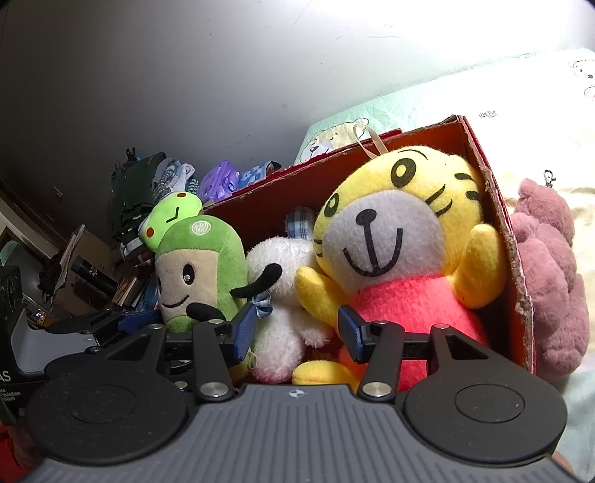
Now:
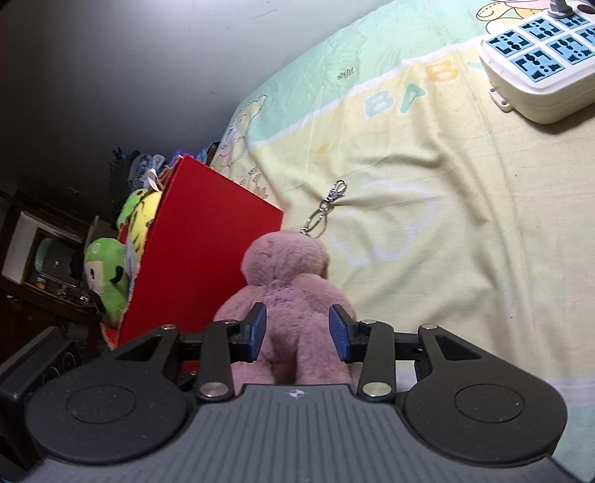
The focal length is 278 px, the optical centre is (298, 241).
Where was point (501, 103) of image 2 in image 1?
out of view
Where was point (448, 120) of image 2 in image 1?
out of view
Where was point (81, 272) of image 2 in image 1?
[55, 284]
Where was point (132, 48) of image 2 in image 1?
[212, 25]
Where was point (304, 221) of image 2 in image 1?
hidden
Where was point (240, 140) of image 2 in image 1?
hidden
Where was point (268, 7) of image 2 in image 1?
[388, 32]
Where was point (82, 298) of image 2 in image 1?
[37, 315]
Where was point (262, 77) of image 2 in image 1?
[349, 102]
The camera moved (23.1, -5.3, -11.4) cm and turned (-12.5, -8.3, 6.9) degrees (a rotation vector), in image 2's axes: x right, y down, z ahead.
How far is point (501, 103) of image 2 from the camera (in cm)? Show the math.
Match in image 1: out of view, so can't triangulate
Depth ≈ 15.1 cm
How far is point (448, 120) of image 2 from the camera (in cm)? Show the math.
Match in image 1: out of view, so can't triangulate
Depth ≈ 18.6 cm
